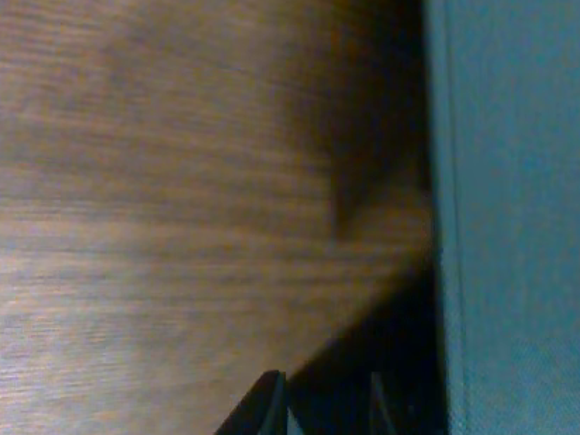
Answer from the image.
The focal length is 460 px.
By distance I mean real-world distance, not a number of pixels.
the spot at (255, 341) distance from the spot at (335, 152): 59 millimetres
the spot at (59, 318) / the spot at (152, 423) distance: 42 millimetres
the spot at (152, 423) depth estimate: 130 millimetres
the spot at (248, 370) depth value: 136 millimetres
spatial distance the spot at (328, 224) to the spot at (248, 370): 50 millimetres
